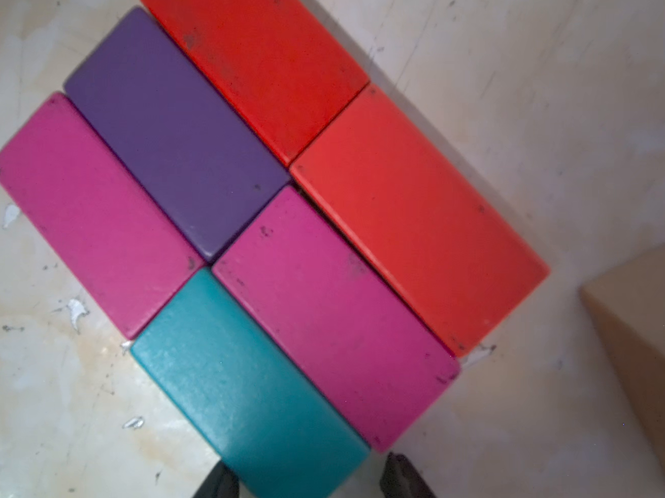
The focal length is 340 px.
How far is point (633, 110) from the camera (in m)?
0.092
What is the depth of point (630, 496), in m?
0.092
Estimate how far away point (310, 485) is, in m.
0.084
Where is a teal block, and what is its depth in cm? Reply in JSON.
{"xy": [245, 395], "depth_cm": 8.6}
